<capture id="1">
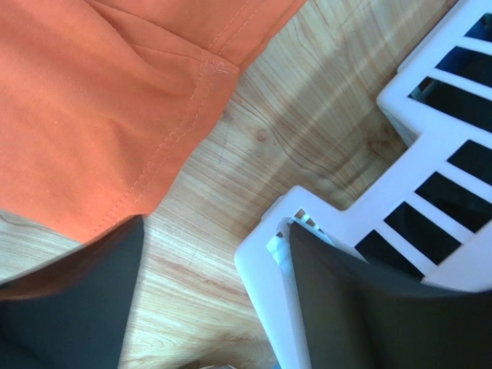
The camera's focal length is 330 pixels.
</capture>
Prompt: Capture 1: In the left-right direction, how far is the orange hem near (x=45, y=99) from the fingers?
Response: About 7.4 cm left.

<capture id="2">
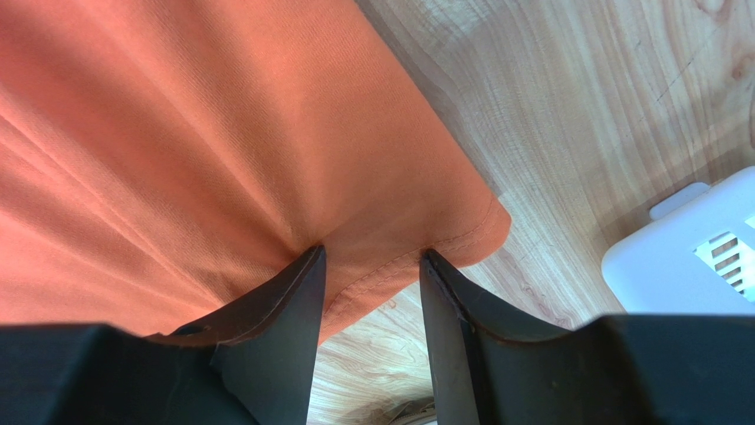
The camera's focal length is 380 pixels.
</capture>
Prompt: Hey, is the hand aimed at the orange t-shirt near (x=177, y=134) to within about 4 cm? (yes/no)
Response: No.

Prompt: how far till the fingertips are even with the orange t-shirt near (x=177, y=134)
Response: The orange t-shirt near (x=177, y=134): 1.0 cm.

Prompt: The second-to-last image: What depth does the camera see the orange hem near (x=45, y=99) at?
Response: Around 14.6 cm.

